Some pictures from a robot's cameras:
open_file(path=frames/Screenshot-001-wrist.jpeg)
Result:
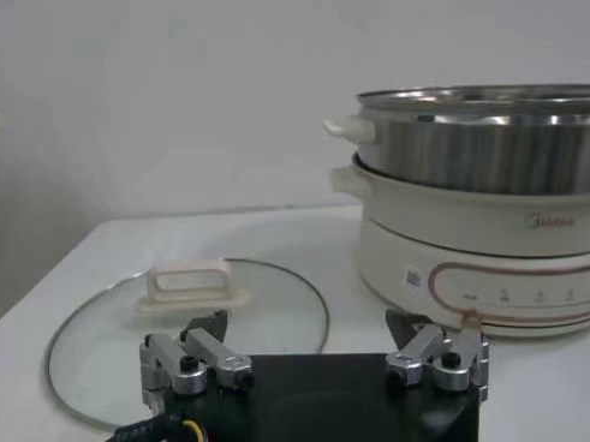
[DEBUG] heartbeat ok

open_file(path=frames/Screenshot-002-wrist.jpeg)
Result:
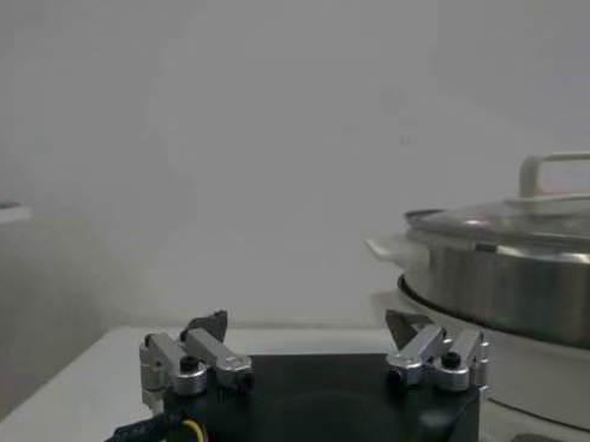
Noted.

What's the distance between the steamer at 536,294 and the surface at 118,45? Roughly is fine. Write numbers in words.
twenty-seven inches
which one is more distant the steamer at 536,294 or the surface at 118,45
the surface at 118,45
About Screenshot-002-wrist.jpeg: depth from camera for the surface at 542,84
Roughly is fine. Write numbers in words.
twenty-six inches
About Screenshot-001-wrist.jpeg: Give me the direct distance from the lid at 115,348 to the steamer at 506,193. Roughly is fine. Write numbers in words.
fifteen inches
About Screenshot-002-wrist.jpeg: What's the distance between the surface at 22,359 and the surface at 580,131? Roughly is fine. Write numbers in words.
forty-two inches
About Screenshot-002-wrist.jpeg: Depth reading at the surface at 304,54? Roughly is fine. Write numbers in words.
twenty-six inches
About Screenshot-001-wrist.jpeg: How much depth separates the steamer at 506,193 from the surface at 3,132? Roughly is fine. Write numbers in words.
fourteen inches
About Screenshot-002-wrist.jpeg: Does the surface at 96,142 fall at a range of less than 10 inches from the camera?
no
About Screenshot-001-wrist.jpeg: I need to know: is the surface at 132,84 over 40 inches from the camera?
no
